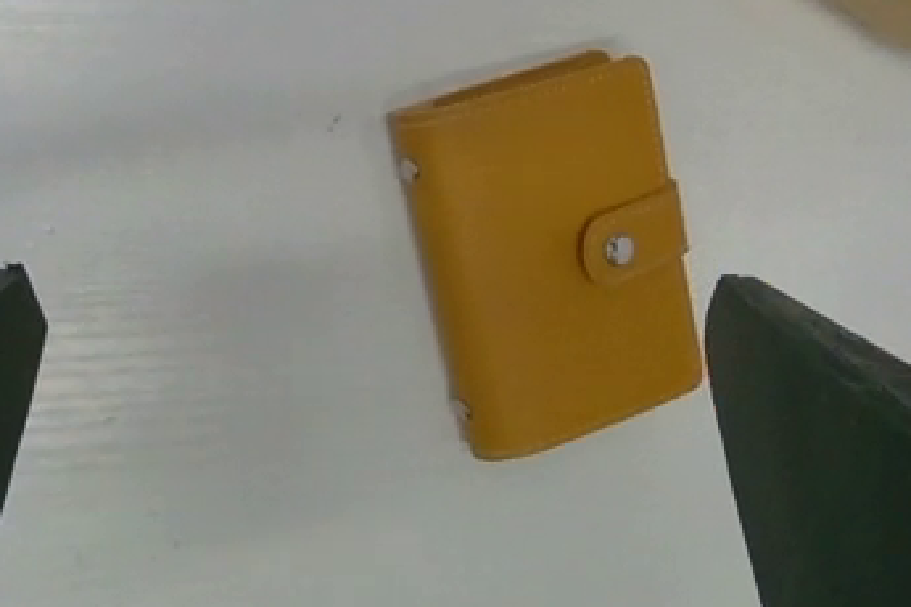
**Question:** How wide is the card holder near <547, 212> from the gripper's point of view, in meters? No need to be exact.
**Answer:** I'd put it at 0.08 m.

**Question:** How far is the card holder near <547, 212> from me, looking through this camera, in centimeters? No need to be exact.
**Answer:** 32 cm.

